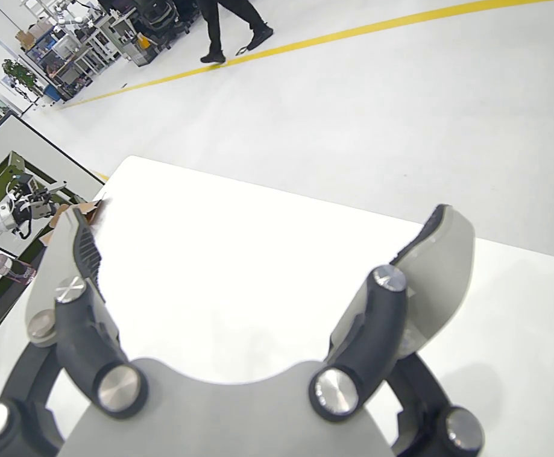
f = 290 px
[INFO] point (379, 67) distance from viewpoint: 1392 mm.
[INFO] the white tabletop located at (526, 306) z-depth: 231 mm.
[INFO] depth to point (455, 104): 1082 mm.
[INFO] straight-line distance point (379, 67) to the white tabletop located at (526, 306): 1496 mm.
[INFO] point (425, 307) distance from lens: 81 mm.
